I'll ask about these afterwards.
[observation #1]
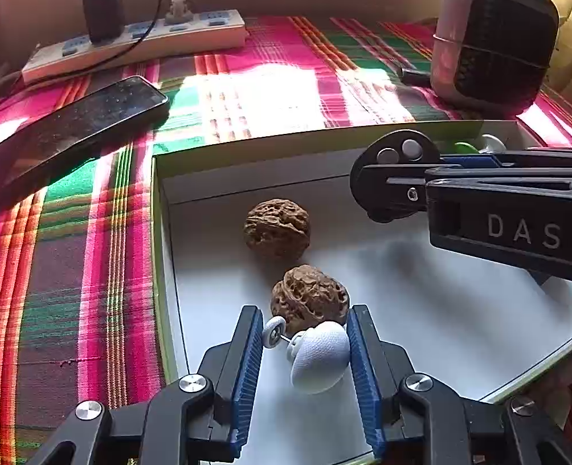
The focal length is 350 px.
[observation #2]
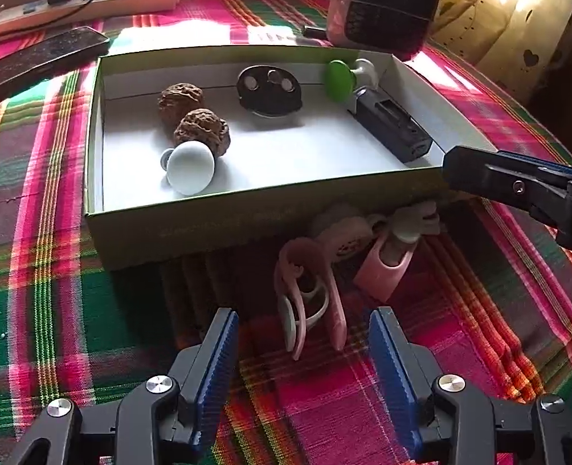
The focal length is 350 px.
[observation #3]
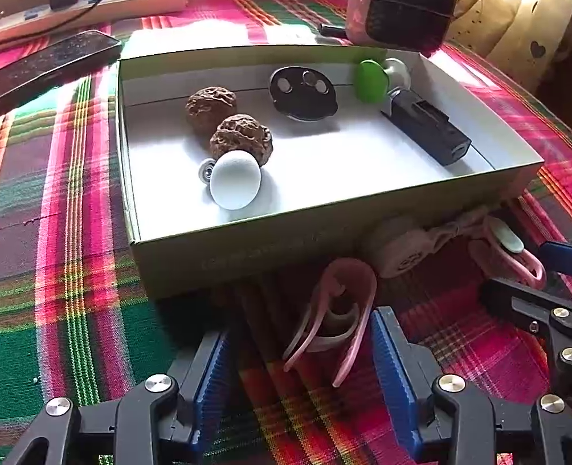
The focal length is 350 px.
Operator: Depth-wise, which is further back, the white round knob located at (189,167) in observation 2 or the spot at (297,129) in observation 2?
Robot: the spot at (297,129) in observation 2
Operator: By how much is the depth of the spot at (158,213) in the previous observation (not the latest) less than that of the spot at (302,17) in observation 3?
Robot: 0.261 m
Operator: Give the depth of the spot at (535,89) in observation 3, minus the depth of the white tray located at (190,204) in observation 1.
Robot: 0.585 m
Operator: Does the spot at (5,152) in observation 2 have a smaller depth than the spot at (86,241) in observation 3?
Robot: no
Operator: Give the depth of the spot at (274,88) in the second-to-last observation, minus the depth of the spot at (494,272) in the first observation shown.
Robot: 0.058 m
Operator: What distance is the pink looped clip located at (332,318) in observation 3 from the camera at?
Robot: 0.123 m
